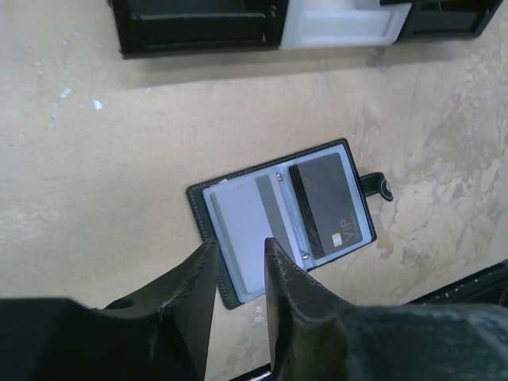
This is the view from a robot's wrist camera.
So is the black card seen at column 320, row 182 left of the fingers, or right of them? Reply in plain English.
With respect to the fingers, the black card seen at column 320, row 182 is located on the right.

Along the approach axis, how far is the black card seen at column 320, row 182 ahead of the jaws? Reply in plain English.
Moving straight along its axis, the tool tip reaches the level of the black card seen at column 320, row 182 after 109 mm.

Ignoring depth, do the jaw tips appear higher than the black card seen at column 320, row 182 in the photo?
No.

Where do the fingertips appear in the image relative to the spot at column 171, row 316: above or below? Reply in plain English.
In the image, the fingertips are above the spot at column 171, row 316.

